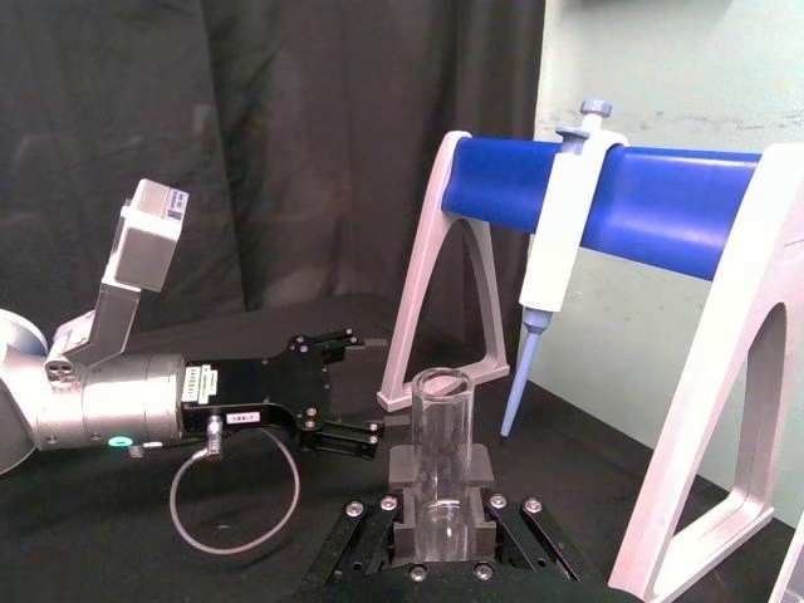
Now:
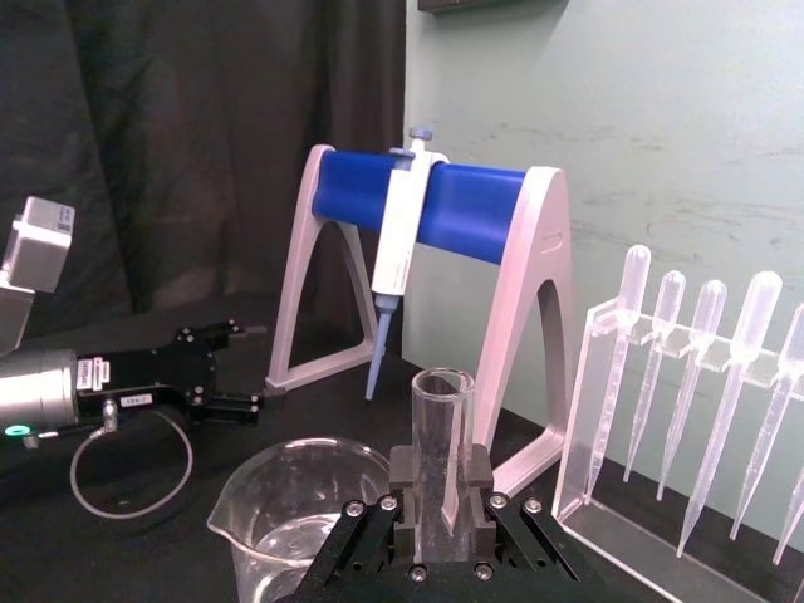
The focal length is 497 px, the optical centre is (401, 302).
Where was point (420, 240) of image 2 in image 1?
[584, 244]
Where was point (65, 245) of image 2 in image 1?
[174, 237]
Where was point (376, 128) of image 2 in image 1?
[504, 120]
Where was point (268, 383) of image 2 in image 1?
[380, 399]
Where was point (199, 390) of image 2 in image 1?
[311, 412]
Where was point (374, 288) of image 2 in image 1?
[522, 300]
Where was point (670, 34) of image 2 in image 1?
out of view
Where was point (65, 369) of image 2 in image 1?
[172, 377]
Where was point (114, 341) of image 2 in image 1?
[225, 341]
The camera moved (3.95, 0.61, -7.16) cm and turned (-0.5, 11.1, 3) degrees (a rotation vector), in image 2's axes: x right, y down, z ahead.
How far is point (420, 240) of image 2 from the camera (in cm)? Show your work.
Match in image 1: (584, 244)
Lens distortion: small
Corrected for the turn = (584, 244) rotated by (0.5, -11.1, -3) degrees = (478, 236)
Parallax in x = 478 − 420 = 58 px
Pixels from centre = 478 − 401 = 77 px
Depth = (focal length × move right − pixels from centre × move ahead) / parallax = (497 × 3.95 − 77 × (-7.16)) / 58 = (1963.15 − (-551.32)) / 58 = 2514.47 / 58 = 43.4 cm
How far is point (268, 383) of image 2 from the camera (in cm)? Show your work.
Match in image 1: (380, 399)
Lens distortion: small
Corrected for the turn = (380, 399) rotated by (0.5, -11.1, -3) degrees = (287, 401)
Parallax in x = 287 − 268 = 19 px
Pixels from centre = 287 − 401 = -114 px
Depth = (focal length × move right − pixels from centre × move ahead) / parallax = (497 × 3.95 − (-114) × (-7.16)) / 19 = (1963.15 − 816.24) / 19 = 1146.91 / 19 = 60.4 cm
